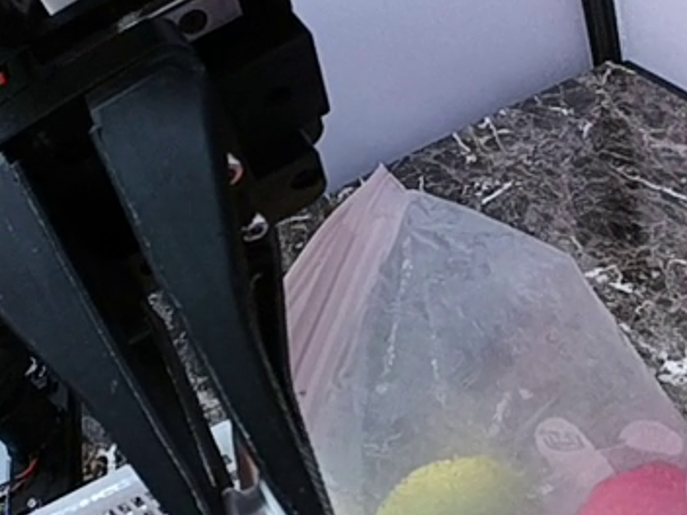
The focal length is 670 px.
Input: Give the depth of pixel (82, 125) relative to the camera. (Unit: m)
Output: Roughly 0.108 m from the viewpoint.
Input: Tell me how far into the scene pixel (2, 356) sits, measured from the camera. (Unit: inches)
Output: Estimated at 19.5 in.
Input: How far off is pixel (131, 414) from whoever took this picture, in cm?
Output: 9.3 cm from the camera.
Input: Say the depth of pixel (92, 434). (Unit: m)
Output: I'd say 0.566 m.
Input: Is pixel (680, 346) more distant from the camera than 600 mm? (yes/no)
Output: No.
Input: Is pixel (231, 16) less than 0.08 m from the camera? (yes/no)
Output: No.
